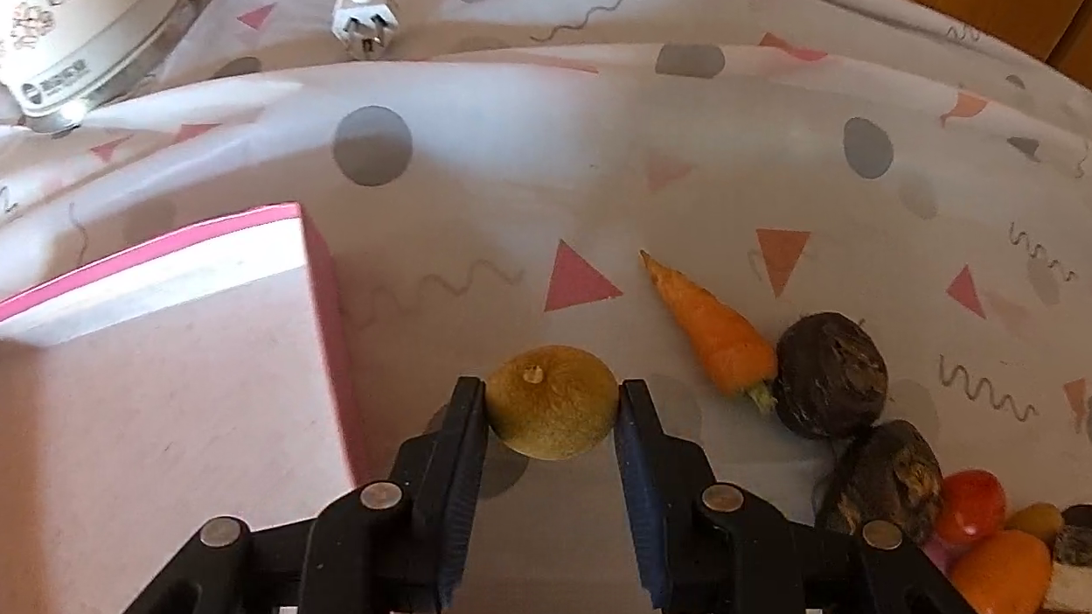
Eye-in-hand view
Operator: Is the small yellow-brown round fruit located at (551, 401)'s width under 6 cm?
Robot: yes
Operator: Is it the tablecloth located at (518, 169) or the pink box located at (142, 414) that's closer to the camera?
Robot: the pink box
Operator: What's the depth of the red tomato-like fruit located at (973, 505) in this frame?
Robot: 12.2 cm
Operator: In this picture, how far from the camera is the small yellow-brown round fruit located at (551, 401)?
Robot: 10.6 cm
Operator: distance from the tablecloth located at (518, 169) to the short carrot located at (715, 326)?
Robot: 9.4 cm
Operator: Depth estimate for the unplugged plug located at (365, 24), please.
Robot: 23.3 cm
